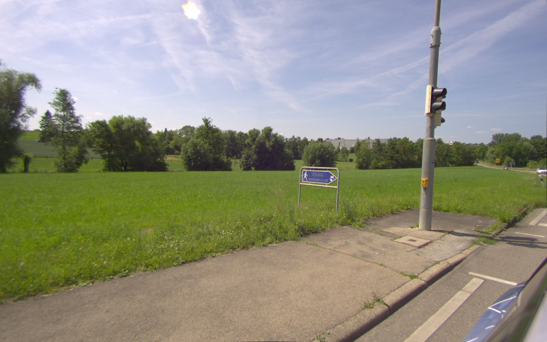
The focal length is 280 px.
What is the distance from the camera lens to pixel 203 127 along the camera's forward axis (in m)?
75.5

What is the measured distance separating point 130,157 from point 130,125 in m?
6.61

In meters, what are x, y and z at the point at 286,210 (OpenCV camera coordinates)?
(0.41, 1.02, 7.04)

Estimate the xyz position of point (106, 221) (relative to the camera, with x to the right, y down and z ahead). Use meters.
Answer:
(-4.51, 1.43, 7.83)

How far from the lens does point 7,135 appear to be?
50.8 metres

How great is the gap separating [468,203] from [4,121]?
64.9 meters

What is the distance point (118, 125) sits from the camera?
61049 millimetres

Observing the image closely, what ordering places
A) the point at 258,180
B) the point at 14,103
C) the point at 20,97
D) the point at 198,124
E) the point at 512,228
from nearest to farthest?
the point at 512,228, the point at 258,180, the point at 14,103, the point at 20,97, the point at 198,124

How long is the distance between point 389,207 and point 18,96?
65030 millimetres

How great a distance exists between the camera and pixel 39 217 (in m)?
7.76

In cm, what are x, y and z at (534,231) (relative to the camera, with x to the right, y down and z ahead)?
(630, 146, 672)

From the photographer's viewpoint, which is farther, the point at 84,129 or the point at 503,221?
the point at 84,129

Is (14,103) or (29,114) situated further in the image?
(29,114)

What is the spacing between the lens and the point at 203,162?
72920 mm

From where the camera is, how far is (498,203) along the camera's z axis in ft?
26.9

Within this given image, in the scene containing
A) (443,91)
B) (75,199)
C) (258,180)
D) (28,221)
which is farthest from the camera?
(258,180)

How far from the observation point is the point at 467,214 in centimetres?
818

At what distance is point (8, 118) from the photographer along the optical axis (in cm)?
4656

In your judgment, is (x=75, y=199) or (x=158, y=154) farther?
(x=158, y=154)

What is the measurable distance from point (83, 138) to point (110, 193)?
176ft

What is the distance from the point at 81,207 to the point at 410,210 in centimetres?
1099

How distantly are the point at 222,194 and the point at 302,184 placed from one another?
653 centimetres

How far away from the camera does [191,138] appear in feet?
235
